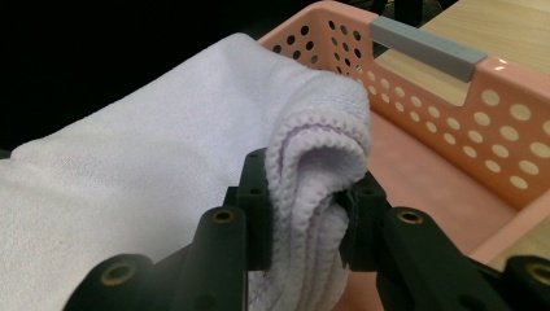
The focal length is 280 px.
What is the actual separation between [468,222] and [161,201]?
186 mm

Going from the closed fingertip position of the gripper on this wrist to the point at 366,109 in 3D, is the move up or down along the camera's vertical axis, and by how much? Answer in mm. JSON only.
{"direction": "up", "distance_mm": 21}

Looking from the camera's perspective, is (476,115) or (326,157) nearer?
(326,157)

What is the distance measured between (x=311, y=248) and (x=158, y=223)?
8.7 centimetres

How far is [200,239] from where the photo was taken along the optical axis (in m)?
0.06

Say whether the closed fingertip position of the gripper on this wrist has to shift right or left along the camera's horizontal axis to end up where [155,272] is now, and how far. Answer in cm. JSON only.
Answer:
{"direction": "left", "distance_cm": 3.3}

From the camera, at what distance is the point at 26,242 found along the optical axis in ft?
0.38

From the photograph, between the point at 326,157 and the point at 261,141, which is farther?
the point at 261,141

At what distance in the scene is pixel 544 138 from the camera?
5.33 inches

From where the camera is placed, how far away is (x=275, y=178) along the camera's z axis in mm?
84

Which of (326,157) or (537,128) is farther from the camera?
(537,128)

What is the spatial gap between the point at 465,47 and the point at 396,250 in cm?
14.8

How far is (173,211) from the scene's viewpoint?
0.14 m

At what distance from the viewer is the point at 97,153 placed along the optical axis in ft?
0.53

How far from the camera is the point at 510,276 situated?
55 millimetres

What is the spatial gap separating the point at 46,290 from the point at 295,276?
9.3 centimetres

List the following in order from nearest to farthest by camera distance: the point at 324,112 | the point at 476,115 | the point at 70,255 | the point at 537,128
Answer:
the point at 324,112
the point at 70,255
the point at 537,128
the point at 476,115

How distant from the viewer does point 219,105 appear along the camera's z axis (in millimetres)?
178

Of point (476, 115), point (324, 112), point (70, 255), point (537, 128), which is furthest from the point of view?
point (476, 115)

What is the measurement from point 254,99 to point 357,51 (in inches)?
4.76

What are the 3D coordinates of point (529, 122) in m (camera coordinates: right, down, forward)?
(0.125, -0.016, 0.137)

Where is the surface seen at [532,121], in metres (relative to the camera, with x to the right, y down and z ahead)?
(0.125, -0.016, 0.136)

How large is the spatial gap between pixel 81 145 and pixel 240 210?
14.0 centimetres

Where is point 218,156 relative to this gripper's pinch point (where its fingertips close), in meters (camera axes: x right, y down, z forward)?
(-0.041, -0.006, 0.052)

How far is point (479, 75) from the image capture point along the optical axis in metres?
0.15

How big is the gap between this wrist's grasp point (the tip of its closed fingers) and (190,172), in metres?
0.08

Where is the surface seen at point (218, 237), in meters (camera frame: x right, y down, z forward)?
(-0.012, 0.018, 0.062)
